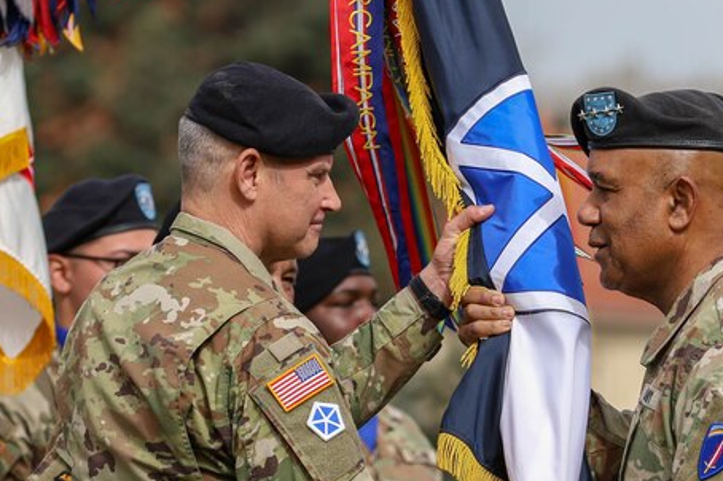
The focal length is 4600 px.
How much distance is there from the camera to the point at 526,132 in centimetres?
1176

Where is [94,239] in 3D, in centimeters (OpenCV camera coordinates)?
(-92, 0, 1593)

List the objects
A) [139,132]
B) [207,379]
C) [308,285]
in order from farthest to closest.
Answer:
[139,132] > [308,285] > [207,379]

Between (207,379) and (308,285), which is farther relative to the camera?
(308,285)

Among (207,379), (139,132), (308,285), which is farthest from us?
(139,132)

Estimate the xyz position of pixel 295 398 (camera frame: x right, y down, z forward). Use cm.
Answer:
(-14, 35, 1009)

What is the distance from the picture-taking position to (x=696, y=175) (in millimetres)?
10608

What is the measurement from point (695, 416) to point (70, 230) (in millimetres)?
6241

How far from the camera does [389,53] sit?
489 inches

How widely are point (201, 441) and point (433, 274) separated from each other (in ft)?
4.35

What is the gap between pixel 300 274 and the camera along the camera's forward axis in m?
15.9

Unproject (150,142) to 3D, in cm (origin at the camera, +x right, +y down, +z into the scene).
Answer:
(-217, -101, 4735)

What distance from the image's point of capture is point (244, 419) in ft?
33.1

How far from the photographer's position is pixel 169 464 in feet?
33.6

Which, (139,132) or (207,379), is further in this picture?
(139,132)

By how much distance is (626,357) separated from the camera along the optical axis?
2885 inches

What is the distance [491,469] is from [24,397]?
421 cm

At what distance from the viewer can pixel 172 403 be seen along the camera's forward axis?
1015cm

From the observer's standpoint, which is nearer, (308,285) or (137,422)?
(137,422)

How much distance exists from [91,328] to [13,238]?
4.32 meters

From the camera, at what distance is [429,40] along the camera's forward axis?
39.1 feet

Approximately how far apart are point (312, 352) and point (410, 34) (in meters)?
2.06

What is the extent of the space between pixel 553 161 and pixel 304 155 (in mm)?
1375
